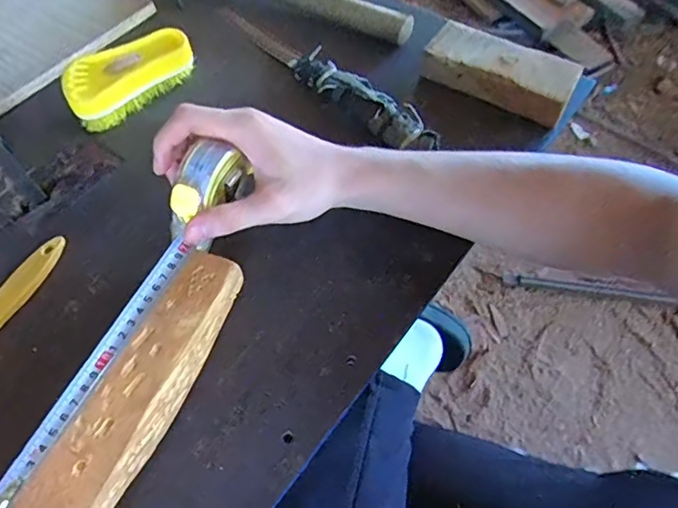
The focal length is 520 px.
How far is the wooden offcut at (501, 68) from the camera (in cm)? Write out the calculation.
Edges: (429, 42), (569, 100)
Physical span across the line of sight ≈ 14.2 cm
Span in the image = √((569 - 429)² + (100 - 42)²) = 152 px
Depth = focal length · physical span / span in the image = 520 · 14.2 / 152 = 48.6 cm
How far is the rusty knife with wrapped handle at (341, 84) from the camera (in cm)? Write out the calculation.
Edges: (227, 9), (413, 149)
Physical span across the line of sight ≈ 22.6 cm
Span in the image = √((413 - 227)² + (149 - 9)²) = 233 px
Depth = focal length · physical span / span in the image = 520 · 22.6 / 233 = 50.4 cm
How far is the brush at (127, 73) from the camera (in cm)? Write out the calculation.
Edges: (66, 103), (194, 58)
Physical span across the line of sight ≈ 12.8 cm
Span in the image = √((194 - 66)² + (103 - 58)²) = 136 px
Depth = focal length · physical span / span in the image = 520 · 12.8 / 136 = 48.9 cm
